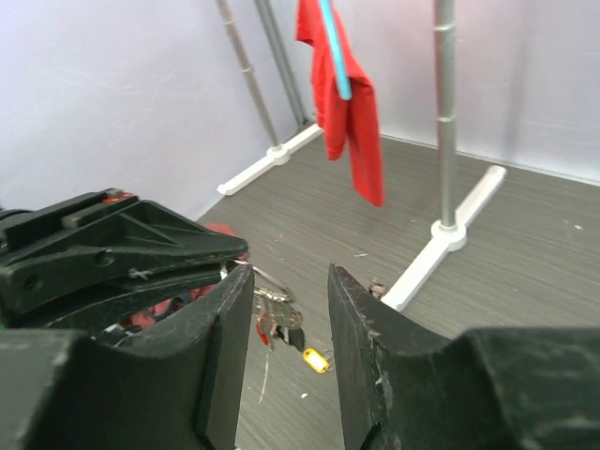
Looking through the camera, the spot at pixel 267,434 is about 52.5 centimetres away.
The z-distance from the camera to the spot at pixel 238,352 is 11.2 centimetres.
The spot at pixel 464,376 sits 3.7 centimetres from the camera.
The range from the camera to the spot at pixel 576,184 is 64.6 centimetres.
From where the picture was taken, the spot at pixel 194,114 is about 87.9 centimetres away.
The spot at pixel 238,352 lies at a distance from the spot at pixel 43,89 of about 76.3 centimetres.
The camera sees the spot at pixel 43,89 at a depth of 66.3 centimetres.
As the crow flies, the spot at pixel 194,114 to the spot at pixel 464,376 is 92.6 centimetres.
